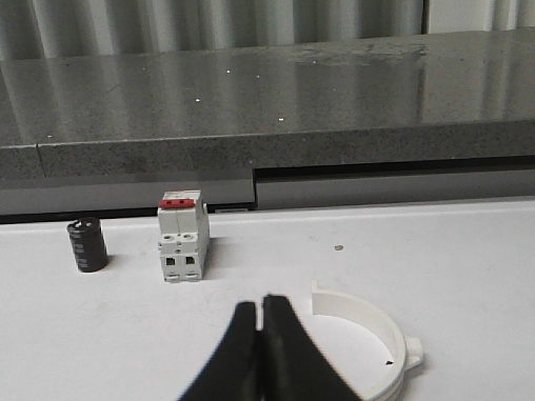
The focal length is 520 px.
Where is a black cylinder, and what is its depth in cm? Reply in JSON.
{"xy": [84, 231], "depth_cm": 48.8}
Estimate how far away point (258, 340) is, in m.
0.093
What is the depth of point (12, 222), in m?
0.620
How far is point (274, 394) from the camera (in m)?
0.087
